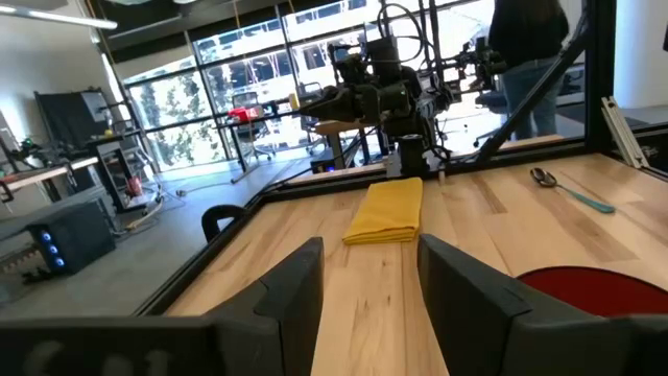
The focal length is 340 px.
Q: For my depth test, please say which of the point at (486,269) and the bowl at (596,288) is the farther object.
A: The bowl at (596,288)
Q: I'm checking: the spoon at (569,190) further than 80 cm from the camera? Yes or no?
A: No
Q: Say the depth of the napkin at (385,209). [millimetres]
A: About 594 mm
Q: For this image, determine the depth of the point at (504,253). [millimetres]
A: About 421 mm
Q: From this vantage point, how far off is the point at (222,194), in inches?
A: About 161.0 in
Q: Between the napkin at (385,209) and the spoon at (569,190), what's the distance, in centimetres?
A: About 29.7 cm
